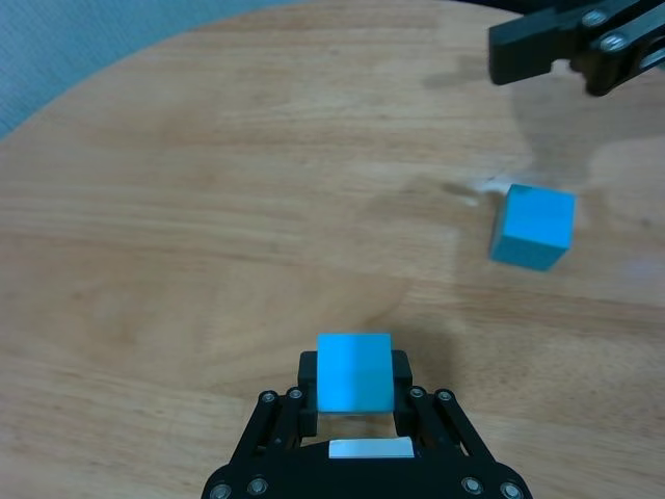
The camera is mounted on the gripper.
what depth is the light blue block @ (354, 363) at about 15.7 centimeters
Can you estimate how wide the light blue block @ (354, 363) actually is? about 2.8 centimeters
